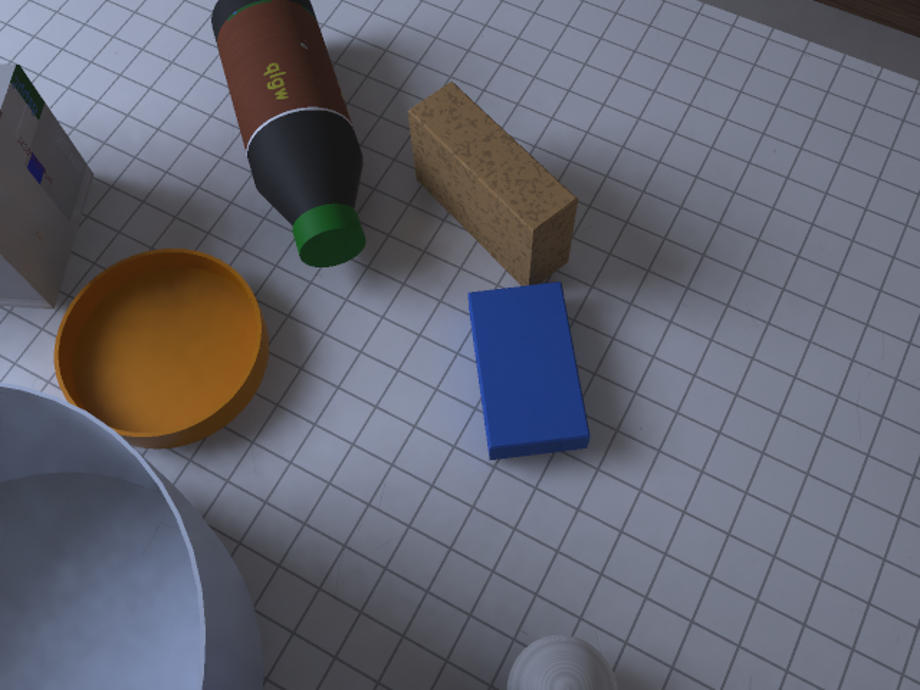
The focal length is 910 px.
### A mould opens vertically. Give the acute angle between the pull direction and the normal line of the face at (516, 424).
0 degrees

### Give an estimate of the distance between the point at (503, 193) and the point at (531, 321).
6 centimetres

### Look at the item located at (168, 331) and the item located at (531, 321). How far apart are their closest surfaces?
9 centimetres

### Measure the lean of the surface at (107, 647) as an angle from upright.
90 degrees

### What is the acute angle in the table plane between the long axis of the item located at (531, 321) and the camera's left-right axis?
83 degrees

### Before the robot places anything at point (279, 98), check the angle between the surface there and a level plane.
7 degrees

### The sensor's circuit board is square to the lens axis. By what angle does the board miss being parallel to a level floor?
24 degrees

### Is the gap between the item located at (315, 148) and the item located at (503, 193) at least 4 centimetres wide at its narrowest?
No

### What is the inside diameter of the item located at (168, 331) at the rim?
9 centimetres

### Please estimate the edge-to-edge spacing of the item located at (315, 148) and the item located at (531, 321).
5 centimetres

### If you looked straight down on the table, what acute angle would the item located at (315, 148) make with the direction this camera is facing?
14 degrees

